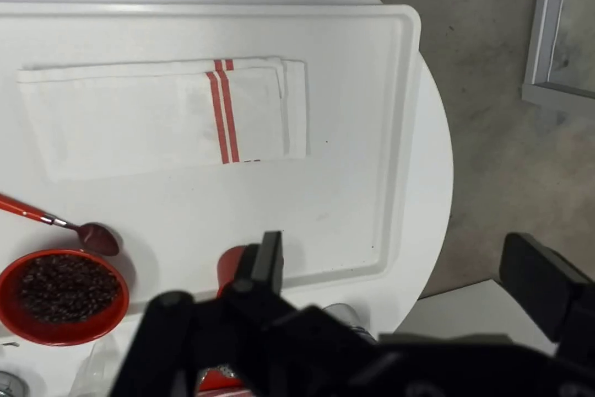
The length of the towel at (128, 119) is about 13.6 inches.
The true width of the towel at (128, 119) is 5.4 inches.
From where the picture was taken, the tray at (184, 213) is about 23.1 inches away.
